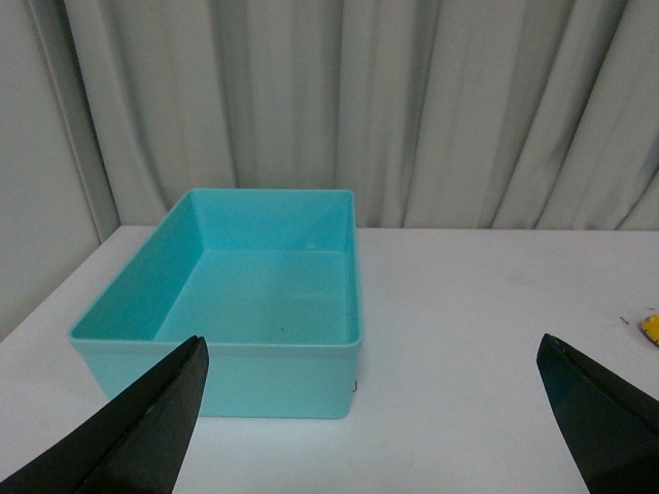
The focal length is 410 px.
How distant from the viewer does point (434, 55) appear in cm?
53.9

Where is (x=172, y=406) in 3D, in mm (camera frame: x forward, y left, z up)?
(81, 31, -31)

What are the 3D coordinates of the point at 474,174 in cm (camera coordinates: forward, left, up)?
(63.3, -22.4, 12.1)

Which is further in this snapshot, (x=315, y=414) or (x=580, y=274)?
(x=580, y=274)

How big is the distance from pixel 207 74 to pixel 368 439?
0.487 metres

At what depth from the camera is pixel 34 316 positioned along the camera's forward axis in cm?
49.9

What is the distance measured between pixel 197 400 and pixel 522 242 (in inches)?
26.49

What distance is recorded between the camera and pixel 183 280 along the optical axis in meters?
0.546

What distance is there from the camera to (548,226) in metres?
0.680

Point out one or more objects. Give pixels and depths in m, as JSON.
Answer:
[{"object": "pale wall", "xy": [41, 185], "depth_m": 0.514}, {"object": "teal bin", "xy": [258, 298], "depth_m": 0.521}, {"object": "toy", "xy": [651, 327], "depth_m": 0.479}]

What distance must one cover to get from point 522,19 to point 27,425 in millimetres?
707

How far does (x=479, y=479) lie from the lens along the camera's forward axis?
33.5cm

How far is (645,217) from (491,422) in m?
0.532

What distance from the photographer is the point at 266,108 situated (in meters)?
0.584

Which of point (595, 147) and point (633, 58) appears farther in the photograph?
point (595, 147)

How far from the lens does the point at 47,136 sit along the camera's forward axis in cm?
52.4

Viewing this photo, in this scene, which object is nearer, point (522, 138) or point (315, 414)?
point (315, 414)

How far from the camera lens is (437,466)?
1.127 feet
